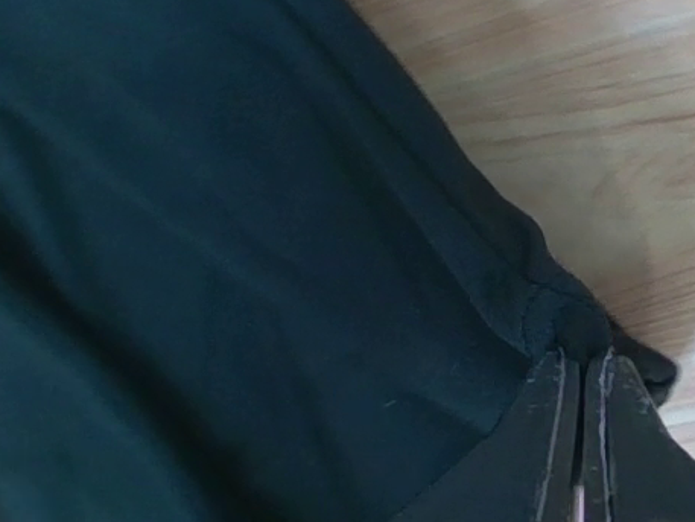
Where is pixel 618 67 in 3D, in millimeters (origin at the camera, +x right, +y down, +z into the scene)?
(57, -41, 200)

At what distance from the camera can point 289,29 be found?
220 mm

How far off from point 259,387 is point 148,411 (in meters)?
0.032

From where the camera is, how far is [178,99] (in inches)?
9.54

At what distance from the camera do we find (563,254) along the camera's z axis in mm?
221

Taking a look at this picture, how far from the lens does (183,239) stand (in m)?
0.258

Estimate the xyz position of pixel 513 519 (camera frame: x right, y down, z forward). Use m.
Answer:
(0.014, 0.022, 0.082)

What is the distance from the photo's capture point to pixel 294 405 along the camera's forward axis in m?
0.267

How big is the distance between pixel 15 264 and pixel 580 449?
0.210 metres

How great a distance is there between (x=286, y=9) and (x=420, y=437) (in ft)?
0.361

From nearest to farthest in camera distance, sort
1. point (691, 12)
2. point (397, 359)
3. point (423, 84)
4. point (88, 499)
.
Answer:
point (691, 12), point (423, 84), point (397, 359), point (88, 499)

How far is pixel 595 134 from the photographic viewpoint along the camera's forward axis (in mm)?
208

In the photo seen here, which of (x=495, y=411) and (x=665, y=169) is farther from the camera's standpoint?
(x=495, y=411)

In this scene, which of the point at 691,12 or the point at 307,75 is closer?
the point at 691,12

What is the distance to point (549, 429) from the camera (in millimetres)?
106

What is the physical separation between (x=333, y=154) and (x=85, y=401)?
10.4cm

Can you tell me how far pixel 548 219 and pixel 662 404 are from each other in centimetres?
5.2

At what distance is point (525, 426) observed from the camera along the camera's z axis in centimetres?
10.7

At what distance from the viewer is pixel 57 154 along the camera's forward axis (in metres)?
0.264

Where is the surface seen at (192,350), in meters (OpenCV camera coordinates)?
(-0.038, 0.024, 0.272)

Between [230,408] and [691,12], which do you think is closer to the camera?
[691,12]

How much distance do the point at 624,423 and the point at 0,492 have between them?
0.827ft

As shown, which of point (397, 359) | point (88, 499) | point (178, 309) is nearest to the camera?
point (397, 359)
